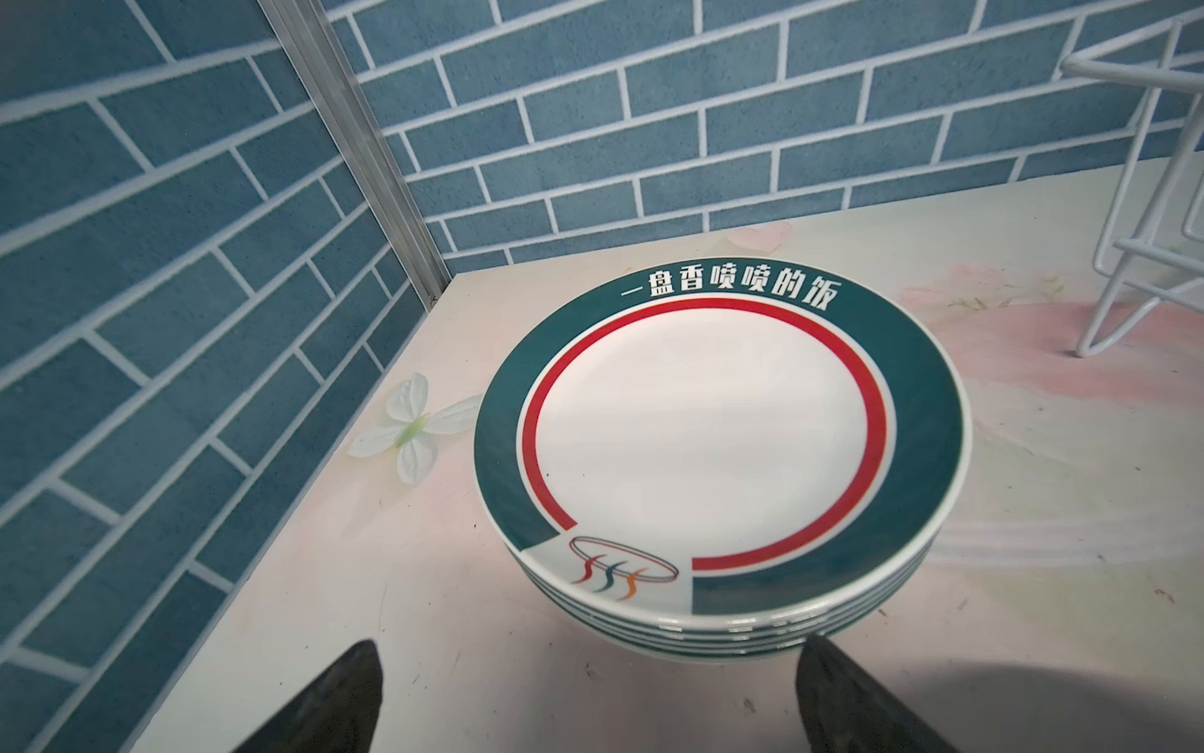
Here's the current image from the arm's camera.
Query: The green-rimmed plate at (x=725, y=421): how wide, in mm? Reply in plain English.
Result: About 187 millimeters, judging by the image.
